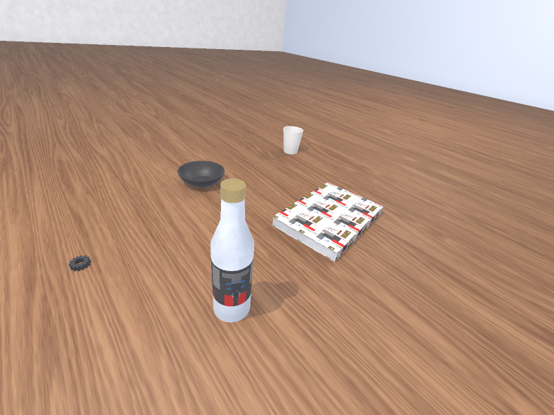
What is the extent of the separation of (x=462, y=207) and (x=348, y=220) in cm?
40.1

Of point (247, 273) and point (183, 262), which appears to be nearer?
point (247, 273)

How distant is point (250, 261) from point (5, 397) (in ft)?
1.066

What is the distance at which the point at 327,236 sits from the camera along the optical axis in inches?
23.54

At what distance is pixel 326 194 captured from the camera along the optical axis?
0.748 m

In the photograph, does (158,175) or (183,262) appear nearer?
(183,262)

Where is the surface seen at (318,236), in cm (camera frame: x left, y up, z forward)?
(-8.8, -6.2, 59.7)

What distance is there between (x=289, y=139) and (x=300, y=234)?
1.576 feet

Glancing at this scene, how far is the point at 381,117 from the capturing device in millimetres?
1584

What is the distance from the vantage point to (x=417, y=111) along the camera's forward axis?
1.823m

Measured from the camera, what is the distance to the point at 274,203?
0.733 m

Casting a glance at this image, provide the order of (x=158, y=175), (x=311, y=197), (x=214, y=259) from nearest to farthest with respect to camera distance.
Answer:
(x=214, y=259), (x=311, y=197), (x=158, y=175)

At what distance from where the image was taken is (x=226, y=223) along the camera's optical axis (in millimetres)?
348

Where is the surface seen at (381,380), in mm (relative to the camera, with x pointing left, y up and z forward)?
(-144, -239, 386)

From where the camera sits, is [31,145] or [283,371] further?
[31,145]

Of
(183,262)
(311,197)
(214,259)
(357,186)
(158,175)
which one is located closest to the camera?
(214,259)

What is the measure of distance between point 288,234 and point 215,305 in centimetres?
25.0

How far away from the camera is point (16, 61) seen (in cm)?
189.4

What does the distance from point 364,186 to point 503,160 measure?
767 millimetres

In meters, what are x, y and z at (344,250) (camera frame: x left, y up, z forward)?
(-0.144, -0.093, 0.597)

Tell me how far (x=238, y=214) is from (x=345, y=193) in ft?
1.593

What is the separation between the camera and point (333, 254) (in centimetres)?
56.9

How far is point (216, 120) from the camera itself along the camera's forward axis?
1.267m
